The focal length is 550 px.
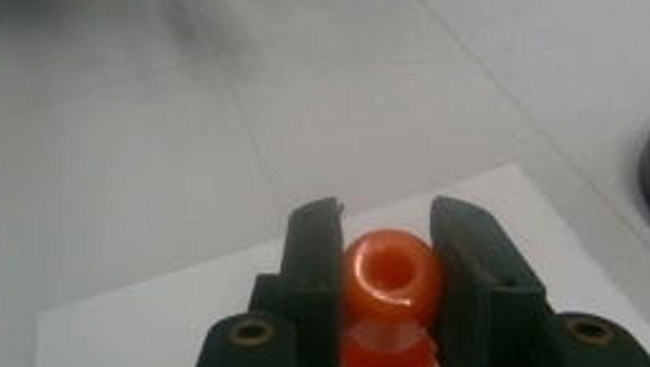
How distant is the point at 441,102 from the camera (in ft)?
0.660

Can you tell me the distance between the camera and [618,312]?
5.54 inches

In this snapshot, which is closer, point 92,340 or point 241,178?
point 92,340

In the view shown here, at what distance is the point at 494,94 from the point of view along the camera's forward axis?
20.1cm

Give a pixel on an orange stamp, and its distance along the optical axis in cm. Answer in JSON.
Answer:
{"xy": [388, 312], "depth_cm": 7.9}

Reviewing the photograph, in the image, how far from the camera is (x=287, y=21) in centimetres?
24.5

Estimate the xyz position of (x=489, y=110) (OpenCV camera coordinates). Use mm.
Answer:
(59, -26, 197)

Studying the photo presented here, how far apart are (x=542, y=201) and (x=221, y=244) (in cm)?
9.9

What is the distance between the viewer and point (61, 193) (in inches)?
7.39

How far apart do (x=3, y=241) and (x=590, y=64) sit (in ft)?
0.707

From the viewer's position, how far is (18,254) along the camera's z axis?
0.564 feet

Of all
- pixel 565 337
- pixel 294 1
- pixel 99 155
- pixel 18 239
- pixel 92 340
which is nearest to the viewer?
pixel 565 337

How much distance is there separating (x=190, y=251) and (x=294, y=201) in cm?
3.6

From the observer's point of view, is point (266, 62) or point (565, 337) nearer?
point (565, 337)

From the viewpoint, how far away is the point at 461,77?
210mm

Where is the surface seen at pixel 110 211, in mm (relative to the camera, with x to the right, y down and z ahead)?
(-70, 9, 181)

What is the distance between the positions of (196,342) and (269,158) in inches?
2.73

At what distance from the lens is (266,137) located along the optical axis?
197mm
